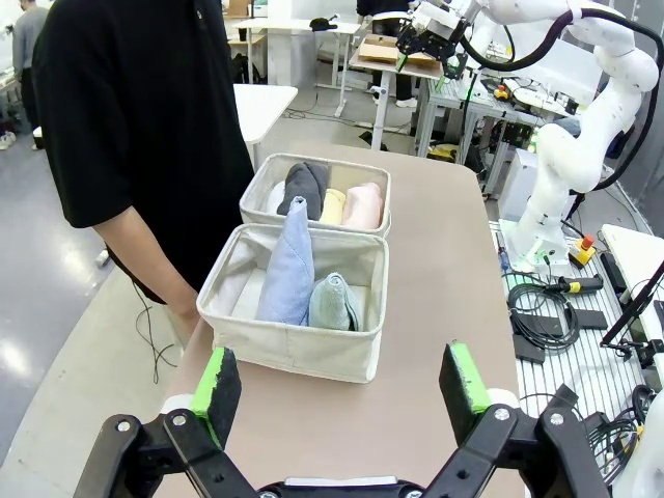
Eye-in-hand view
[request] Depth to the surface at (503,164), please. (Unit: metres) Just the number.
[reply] 2.30
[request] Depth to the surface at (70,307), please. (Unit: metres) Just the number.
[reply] 1.66
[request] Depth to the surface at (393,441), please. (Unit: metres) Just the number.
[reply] 0.52
